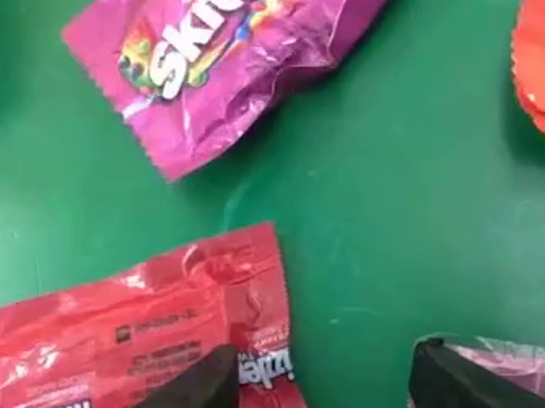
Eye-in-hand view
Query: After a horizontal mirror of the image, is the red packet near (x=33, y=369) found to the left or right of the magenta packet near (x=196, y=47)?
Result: right
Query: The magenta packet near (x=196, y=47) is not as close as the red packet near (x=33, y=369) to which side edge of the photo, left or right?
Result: left
